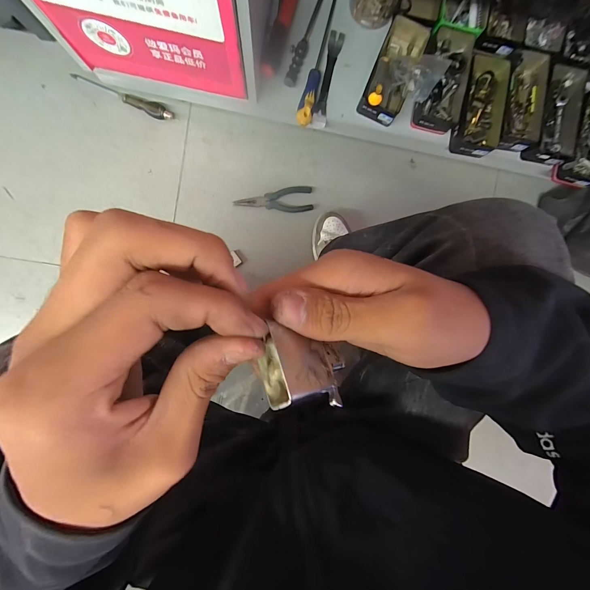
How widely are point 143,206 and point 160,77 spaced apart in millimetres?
275

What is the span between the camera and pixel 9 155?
2.216ft

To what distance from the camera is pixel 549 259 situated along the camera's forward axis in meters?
0.192

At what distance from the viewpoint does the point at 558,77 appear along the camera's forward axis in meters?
0.678

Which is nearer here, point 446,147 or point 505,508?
point 505,508

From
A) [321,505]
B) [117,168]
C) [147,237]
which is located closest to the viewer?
[147,237]

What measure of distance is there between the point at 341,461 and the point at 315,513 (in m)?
0.042

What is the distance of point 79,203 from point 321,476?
2.652 ft

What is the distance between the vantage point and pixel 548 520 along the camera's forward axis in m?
0.197

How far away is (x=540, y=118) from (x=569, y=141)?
0.290 ft

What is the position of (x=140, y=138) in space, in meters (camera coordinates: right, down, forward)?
(-0.374, -0.379, 0.681)

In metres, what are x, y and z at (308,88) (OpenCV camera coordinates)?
(0.029, -0.450, 0.613)

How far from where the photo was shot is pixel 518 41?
0.634 m

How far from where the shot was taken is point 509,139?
639 mm

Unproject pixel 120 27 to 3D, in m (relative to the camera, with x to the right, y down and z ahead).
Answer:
(-0.301, -0.460, 0.485)

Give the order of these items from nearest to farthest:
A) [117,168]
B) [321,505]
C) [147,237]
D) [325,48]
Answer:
[147,237] < [321,505] < [325,48] < [117,168]

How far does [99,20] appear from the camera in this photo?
0.478 meters

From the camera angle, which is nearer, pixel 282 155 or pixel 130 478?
pixel 130 478

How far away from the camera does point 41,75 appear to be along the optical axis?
67.2 centimetres

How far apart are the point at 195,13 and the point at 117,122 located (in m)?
0.380

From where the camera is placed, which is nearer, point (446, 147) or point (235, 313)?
point (235, 313)

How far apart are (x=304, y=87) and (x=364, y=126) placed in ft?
0.524

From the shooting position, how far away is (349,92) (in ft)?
2.104
